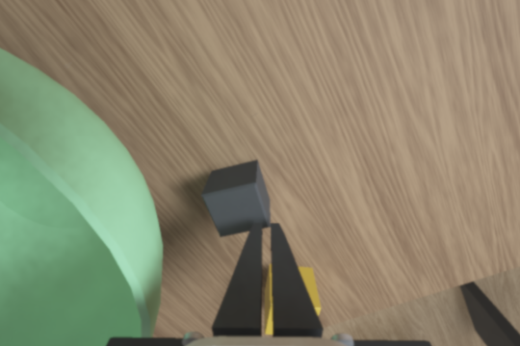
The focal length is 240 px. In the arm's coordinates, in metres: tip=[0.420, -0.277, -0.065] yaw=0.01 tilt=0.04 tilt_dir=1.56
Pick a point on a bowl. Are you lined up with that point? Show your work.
Bowl: at (17, 237)
Where the gripper would land: (266, 222)
Error right in the picture: about -0.156 m
Error up in the picture: about -0.027 m
Picture right, in the arm's axes = (cos(yaw), sin(yaw)) = (cos(0.01), sin(0.01)) = (1.000, 0.010)
Picture up, in the arm's axes = (-sin(yaw), cos(yaw)) = (-0.010, 1.000)
Move = error right * picture right + error up * picture up = -0.156 * (1.000, 0.010) + (-0.027) * (-0.010, 1.000) = (-0.156, -0.029) m
Target = tip + move = (0.420, -0.277) + (-0.156, -0.029) = (0.264, -0.306) m
Distance to move = sqrt((-0.156)^2 + (-0.029)^2) = 0.159 m
Lined up (within 0.02 m)? 0.159 >= 0.02, so no
